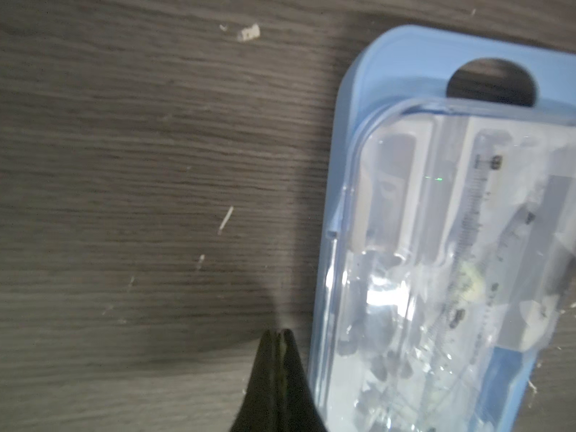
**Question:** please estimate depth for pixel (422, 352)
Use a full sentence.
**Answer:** The camera sees pixel (422, 352) at a depth of 10.1 centimetres.

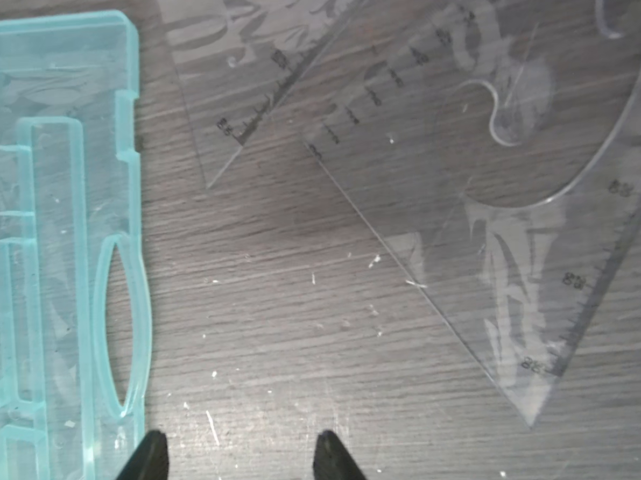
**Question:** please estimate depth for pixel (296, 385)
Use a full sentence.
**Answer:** The camera sees pixel (296, 385) at a depth of 16.2 centimetres.

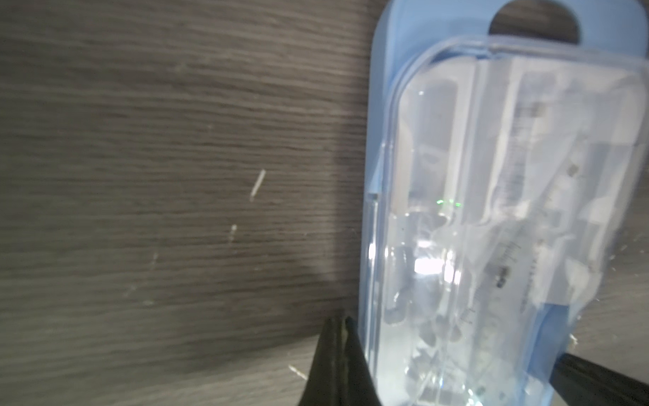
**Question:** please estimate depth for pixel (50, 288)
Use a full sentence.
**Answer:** The camera sees pixel (50, 288) at a depth of 7.4 centimetres.

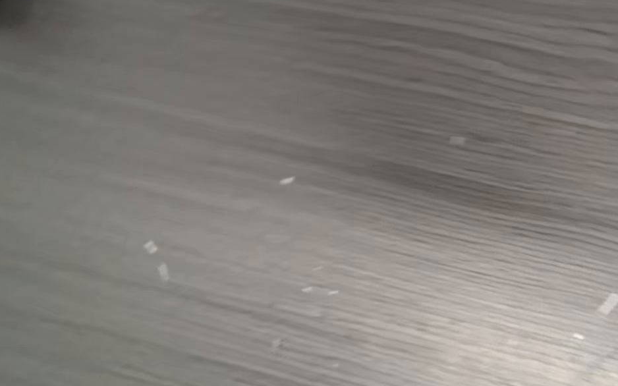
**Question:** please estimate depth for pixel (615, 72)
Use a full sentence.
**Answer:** The camera sees pixel (615, 72) at a depth of 13.1 centimetres.

